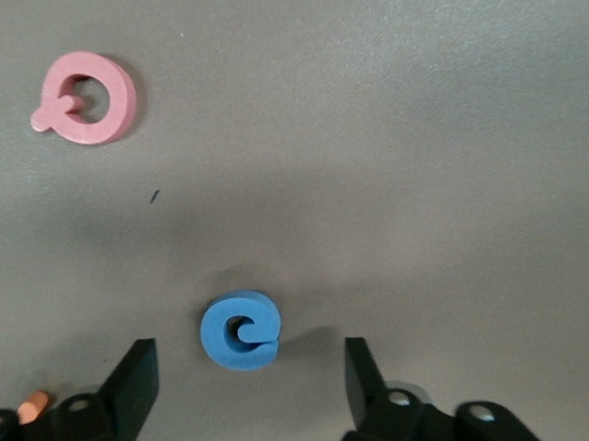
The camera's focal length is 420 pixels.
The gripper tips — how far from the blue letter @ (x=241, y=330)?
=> Approximately 1.0 cm.
